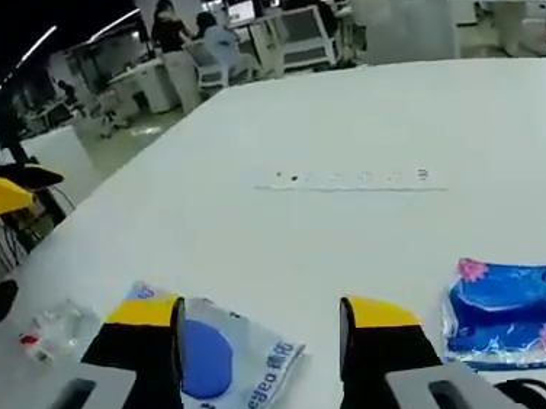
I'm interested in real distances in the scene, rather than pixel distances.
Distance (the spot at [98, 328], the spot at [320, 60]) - 252 cm.
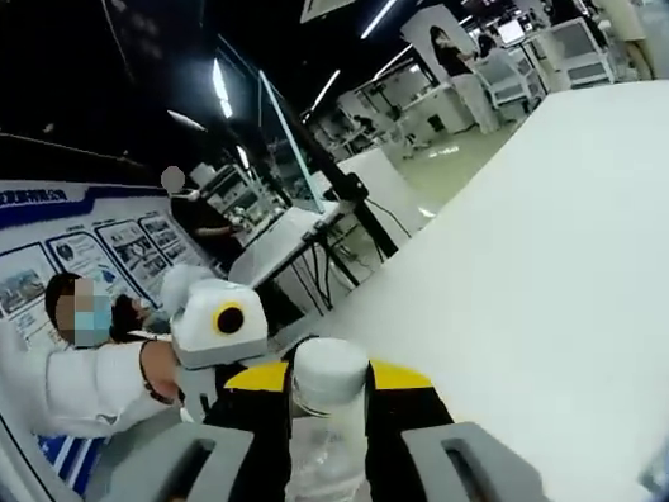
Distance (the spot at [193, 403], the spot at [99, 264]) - 254 cm.
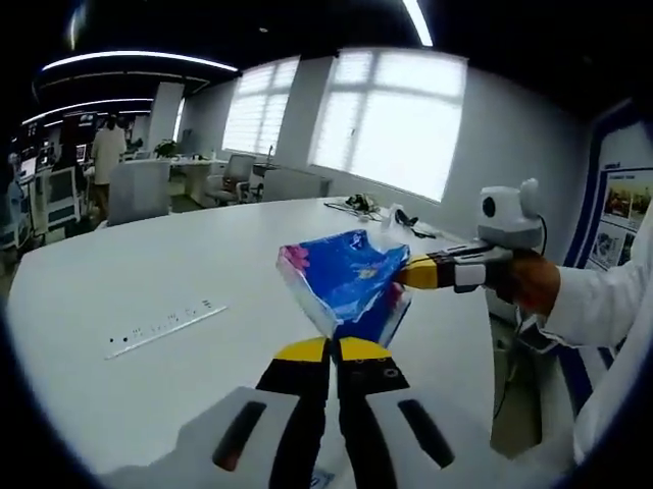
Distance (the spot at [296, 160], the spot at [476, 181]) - 227 cm.
